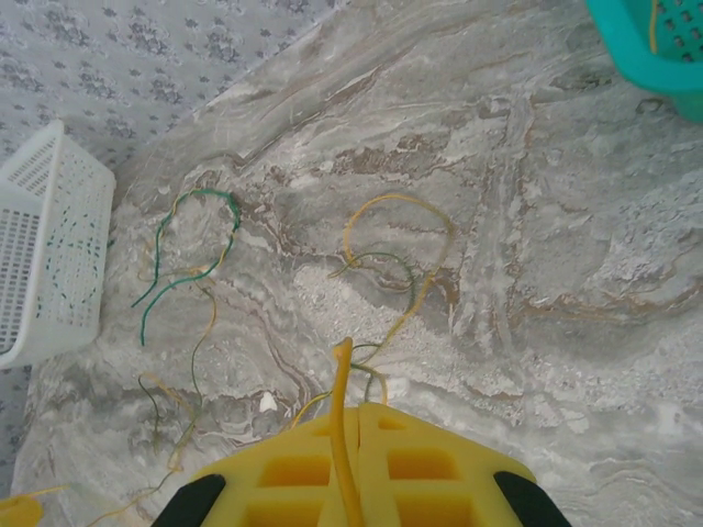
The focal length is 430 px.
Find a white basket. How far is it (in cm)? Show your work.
Position in the image: (57, 189)
Edges: (57, 121), (57, 354)
Span in pixels = 354 - 121 = 233 px
Real span ≈ 32.5 cm
Distance from the camera = focal length · real span / span in pixels = 430 · 32.5 / 233 = 60.0 cm
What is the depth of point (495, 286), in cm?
30.4
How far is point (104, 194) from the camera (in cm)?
65.2
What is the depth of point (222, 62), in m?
0.56
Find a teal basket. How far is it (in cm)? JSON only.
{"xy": [670, 71], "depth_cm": 17.9}
